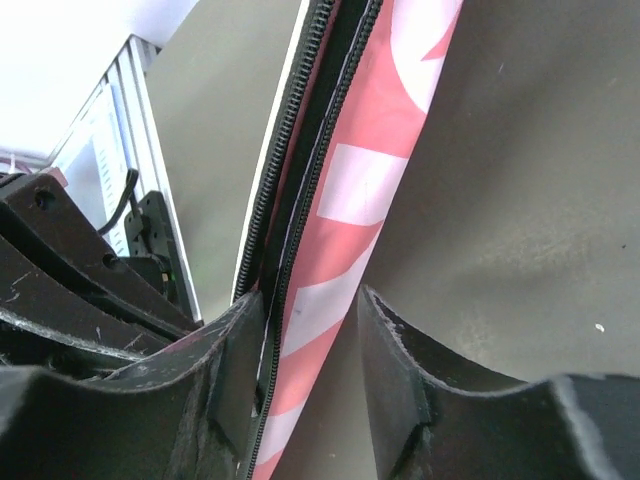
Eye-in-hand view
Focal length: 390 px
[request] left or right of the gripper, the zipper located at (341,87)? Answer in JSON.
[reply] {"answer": "right"}
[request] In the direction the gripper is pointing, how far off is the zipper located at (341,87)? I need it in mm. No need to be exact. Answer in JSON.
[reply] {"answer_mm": 27}
